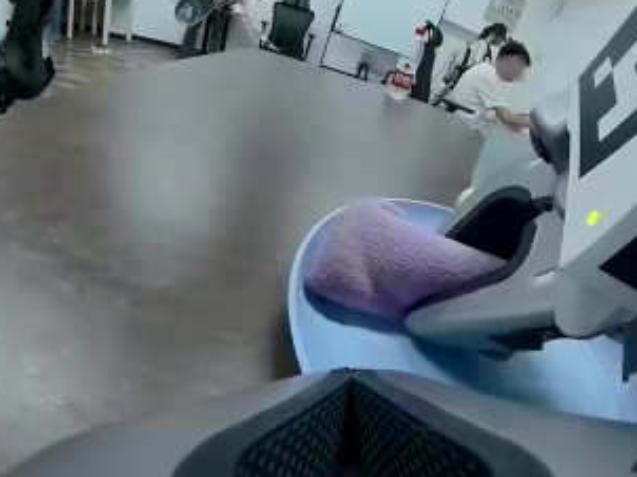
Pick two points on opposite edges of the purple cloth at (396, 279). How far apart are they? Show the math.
Actual span ≈ 5.2 cm
Edges: (379, 315), (421, 230)
Apparent span = √((421 - 379)² + (315 - 230)²) = 95 px
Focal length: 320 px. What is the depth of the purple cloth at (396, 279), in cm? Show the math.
Depth = focal length × actual span / apparent span = 320 × 5.2 / 95 = 17.5 cm
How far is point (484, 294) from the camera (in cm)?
13.2
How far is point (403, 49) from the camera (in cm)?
394.7
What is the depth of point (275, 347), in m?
0.157
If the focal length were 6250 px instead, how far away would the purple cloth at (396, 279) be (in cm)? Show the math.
Depth = focal length × actual span / apparent span = 6250 × 5.2 / 95 = 342.1 cm
